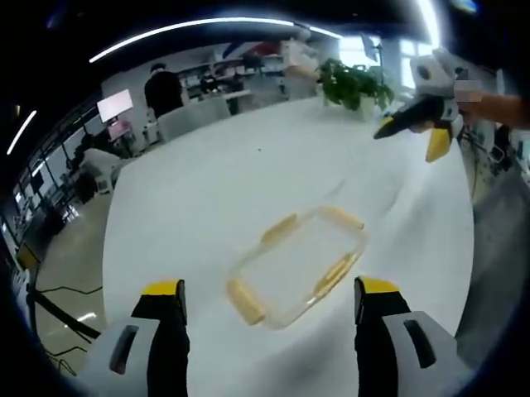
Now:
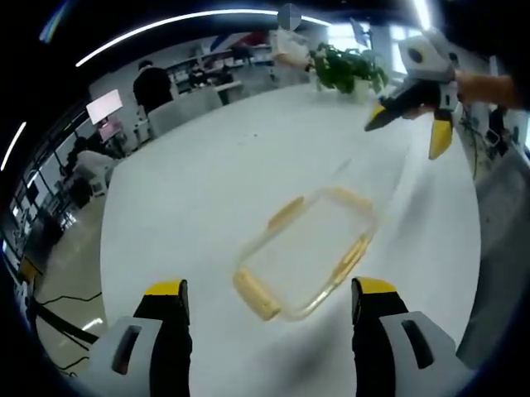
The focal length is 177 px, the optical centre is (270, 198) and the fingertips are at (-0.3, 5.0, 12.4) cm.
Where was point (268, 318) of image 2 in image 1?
[253, 323]
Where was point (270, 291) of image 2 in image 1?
[259, 299]
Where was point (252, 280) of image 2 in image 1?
[242, 289]
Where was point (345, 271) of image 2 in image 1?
[328, 286]
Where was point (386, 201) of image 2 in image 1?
[377, 220]
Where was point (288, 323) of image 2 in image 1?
[272, 329]
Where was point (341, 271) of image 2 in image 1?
[324, 286]
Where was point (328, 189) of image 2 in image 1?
[322, 209]
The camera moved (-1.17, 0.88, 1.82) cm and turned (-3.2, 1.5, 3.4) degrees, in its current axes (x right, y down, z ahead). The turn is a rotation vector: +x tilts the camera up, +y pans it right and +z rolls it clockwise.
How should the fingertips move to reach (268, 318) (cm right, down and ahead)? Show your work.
Same point in image 1: (253, 323)
Lens distortion: too large to triangulate
Depth: about 14.9 cm
Right of the camera: about -0.2 cm
Down from the camera: about 12.1 cm
Offset = (right, down, depth) - fingertips = (-0.2, 12.1, 14.9) - (-0.3, 5.0, 12.4) = (0.1, 7.1, 2.5) cm
If I closed now, would that point be between the fingertips? no
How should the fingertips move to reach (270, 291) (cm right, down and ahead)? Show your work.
Same point in image 1: (259, 299)
Lens distortion: too large to triangulate
Depth: about 17.1 cm
Right of the camera: about 0.1 cm
Down from the camera: about 10.0 cm
Offset = (right, down, depth) - fingertips = (0.1, 10.0, 17.1) - (-0.3, 5.0, 12.4) = (0.4, 5.0, 4.7) cm
If I closed now, would that point be between the fingertips? no
